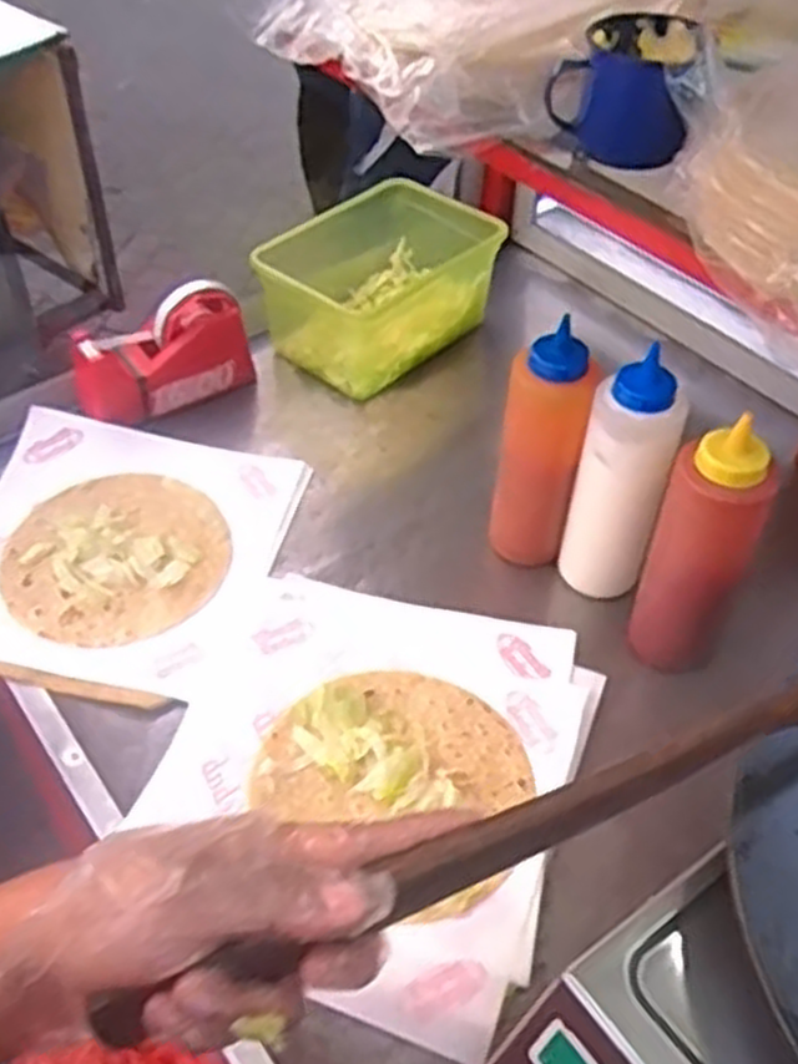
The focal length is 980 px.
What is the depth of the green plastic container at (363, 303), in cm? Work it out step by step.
Edges: (272, 345), (507, 225)
Physical size ≈ 25.9 cm
Apparent size = √((507 - 272)² + (345 - 225)²) = 264 px
Distance from the camera = focal length × physical size / apparent size = 980 × 25.9 / 264 = 96.1 cm
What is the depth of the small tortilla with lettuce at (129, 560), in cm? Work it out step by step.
Edges: (0, 564), (231, 563)
Physical size ≈ 18.5 cm
Apparent size = √((231 - 0)² + (564 - 563)²) = 231 px
Distance from the camera = focal length × physical size / apparent size = 980 × 18.5 / 231 = 78.5 cm
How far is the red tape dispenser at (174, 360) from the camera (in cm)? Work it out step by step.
Edges: (74, 386), (244, 323)
Physical size ≈ 16.2 cm
Apparent size = √((244 - 74)² + (386 - 323)²) = 181 px
Distance from the camera = focal length × physical size / apparent size = 980 × 16.2 / 181 = 87.7 cm
